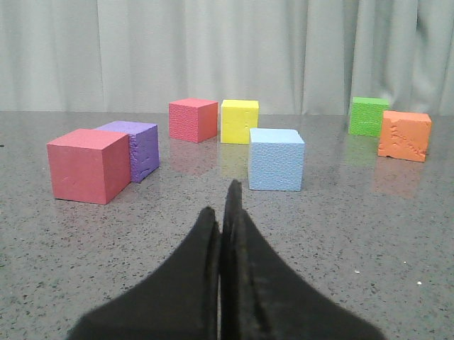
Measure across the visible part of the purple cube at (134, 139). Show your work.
Physical size: about 7.4 cm
Edges: (122, 121), (155, 169)
Size in pixels = sqrt((155 - 122)^2 + (169 - 121)^2) = 58 px
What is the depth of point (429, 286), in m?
0.25
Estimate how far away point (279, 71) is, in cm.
76.4
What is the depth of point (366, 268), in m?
0.27
